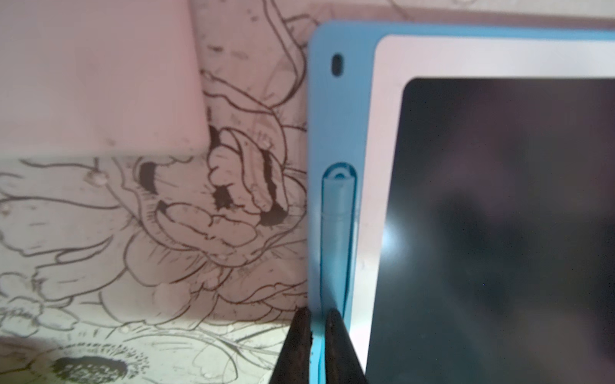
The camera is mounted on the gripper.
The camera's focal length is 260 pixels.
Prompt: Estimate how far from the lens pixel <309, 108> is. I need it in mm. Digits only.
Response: 62

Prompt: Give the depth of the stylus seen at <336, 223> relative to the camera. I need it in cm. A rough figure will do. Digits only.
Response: 8

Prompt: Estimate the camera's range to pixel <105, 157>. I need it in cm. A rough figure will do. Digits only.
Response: 6

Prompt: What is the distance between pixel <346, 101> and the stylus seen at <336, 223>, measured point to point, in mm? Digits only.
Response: 33

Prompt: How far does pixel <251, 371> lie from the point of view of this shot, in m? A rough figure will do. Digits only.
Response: 0.11

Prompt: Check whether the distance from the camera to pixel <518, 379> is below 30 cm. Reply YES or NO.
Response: YES

